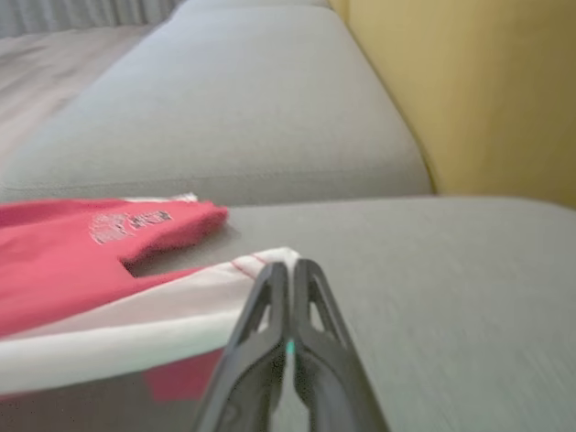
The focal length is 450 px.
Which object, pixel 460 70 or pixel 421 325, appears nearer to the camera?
pixel 421 325

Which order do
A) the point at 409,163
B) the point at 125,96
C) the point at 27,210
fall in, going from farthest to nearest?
1. the point at 125,96
2. the point at 409,163
3. the point at 27,210

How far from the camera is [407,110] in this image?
2.264 feet

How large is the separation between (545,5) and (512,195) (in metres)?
0.192

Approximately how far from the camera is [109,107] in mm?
668

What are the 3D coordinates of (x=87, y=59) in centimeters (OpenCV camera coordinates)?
(-113.7, -88.9, 258.6)

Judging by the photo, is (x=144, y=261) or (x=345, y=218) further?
(x=345, y=218)

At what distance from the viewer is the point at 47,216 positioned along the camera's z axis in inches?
14.09

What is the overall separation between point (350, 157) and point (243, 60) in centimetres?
37.7

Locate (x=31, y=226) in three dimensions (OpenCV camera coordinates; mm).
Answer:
(-196, 8, 342)

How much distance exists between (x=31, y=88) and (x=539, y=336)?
2.419 metres

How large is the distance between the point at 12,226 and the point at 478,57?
46.0 centimetres

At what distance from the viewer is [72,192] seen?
53.5cm

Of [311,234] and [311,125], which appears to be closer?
[311,234]

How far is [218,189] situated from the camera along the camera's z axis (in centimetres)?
53.0

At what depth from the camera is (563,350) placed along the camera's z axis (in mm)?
240

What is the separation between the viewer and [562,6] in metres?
0.399

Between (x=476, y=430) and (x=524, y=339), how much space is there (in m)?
0.071

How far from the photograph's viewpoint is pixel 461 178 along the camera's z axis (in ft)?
1.743

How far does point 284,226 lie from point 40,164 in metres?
0.377

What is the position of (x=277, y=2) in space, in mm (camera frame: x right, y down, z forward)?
(-36, -694, 1498)

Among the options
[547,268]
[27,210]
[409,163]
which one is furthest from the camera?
[409,163]

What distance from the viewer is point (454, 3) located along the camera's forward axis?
0.513 metres
